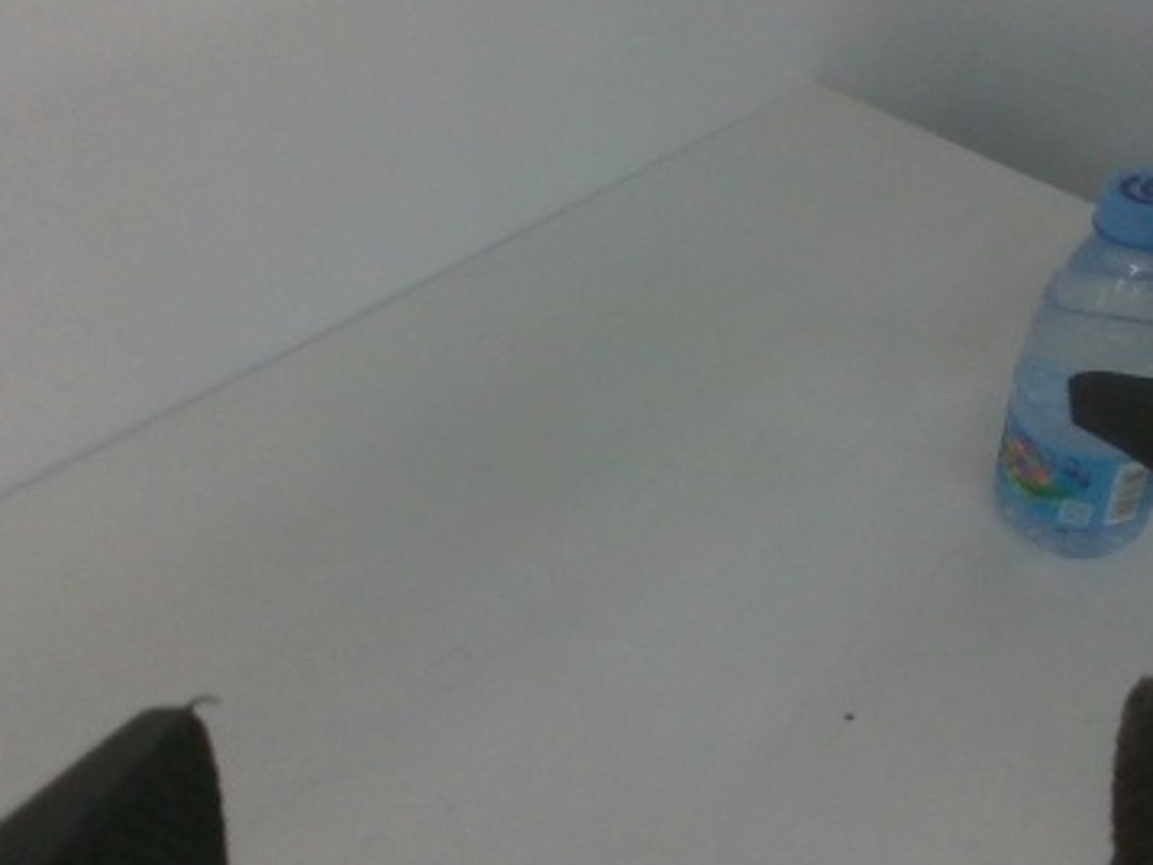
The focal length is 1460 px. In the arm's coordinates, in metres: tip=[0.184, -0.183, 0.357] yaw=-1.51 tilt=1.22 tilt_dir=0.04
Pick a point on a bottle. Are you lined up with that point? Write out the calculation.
Bottle: at (1115, 321)
Where the gripper would land if lowered straight down: below the image
Offset right in the image ≈ 0.179 m
Offset up in the image ≈ 0.347 m
Image right, in the arm's axes = (cos(yaw), sin(yaw)) = (cos(-1.51), sin(-1.51)) = (0.061, -0.998)
Image up, in the arm's axes = (-sin(yaw), cos(yaw)) = (0.998, 0.061)
Move = offset right * image right + offset up * image up = 0.179 * (0.061, -0.998) + 0.347 * (0.998, 0.061) = (0.357, -0.157) m
New position = tip + move = (0.184, -0.183) + (0.357, -0.157) = (0.541, -0.340) m
Distance to move = sqrt(0.357^2 + (-0.157)^2) = 0.390 m
Lined up (within 0.02 m)? 0.390 >= 0.02, so no
